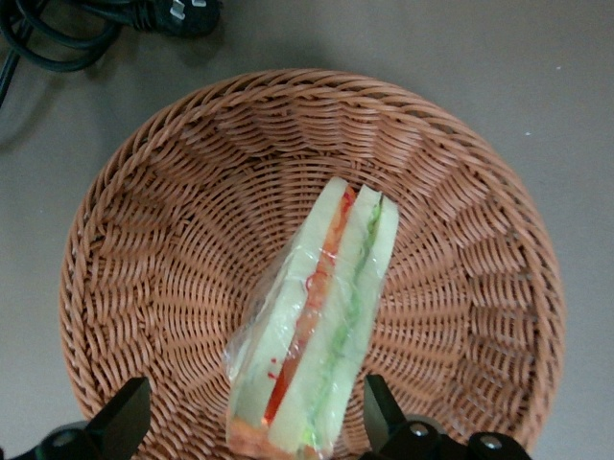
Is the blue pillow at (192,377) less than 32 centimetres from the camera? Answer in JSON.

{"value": null}

Estimate the true distance between the point at (509,25) and the point at (577,172). [centimetres] Round it. Answer in JSON.

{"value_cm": 10}

